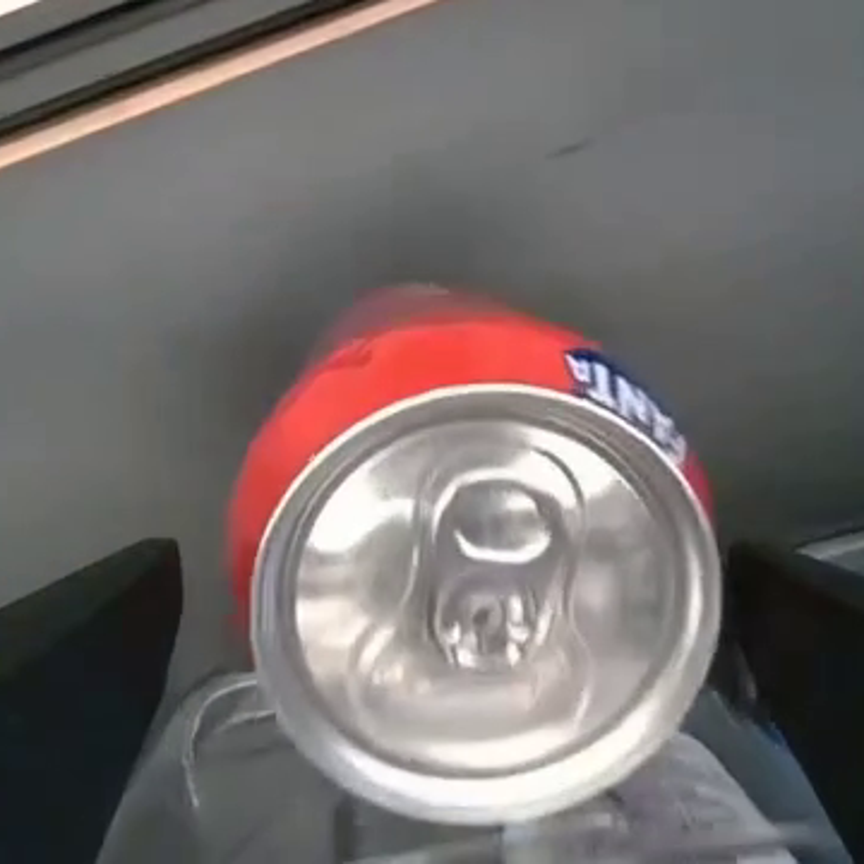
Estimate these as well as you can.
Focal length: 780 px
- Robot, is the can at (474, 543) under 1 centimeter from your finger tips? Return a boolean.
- false
